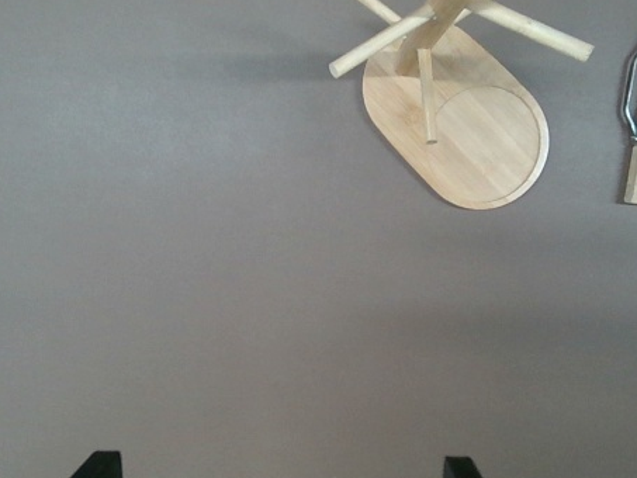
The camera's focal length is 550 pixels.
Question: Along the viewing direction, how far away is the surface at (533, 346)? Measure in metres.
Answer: I'd say 0.615 m.

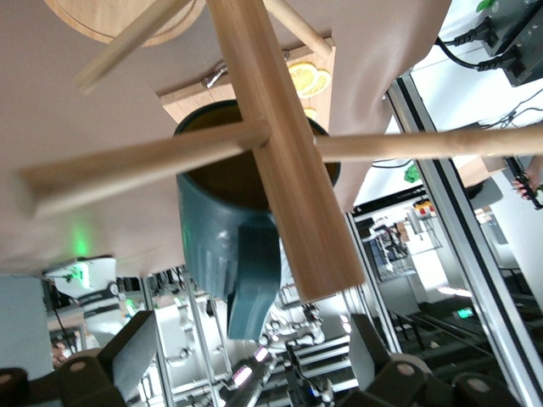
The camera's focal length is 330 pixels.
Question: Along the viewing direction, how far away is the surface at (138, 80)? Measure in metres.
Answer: I'd say 0.394 m.

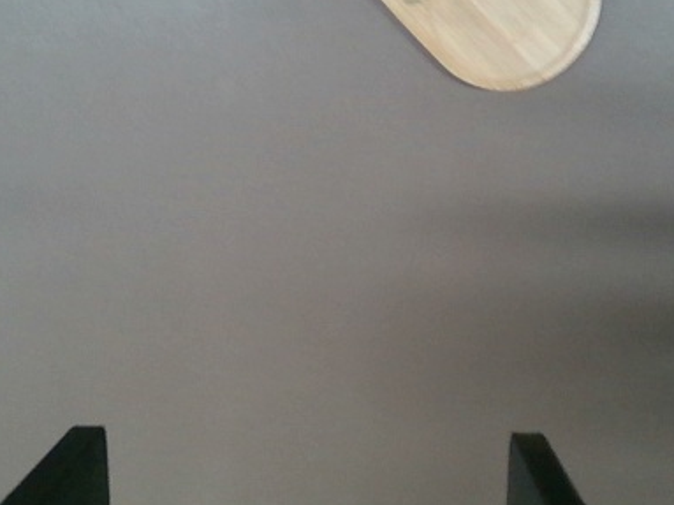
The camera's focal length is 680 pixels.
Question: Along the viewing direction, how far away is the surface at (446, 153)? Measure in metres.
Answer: I'd say 0.548 m.

